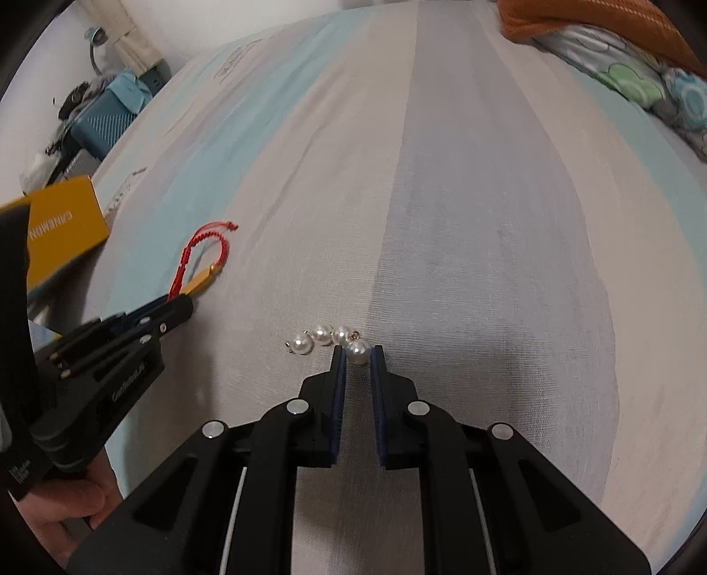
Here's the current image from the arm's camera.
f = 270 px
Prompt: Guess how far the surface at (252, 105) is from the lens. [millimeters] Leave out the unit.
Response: 334

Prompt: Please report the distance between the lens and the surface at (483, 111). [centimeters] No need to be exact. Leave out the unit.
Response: 22

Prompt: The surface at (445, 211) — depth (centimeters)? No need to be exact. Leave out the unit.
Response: 17

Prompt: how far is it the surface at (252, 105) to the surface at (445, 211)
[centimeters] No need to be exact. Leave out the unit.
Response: 37

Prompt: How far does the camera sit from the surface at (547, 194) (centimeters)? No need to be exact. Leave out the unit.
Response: 16

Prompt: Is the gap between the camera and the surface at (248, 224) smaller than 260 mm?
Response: yep

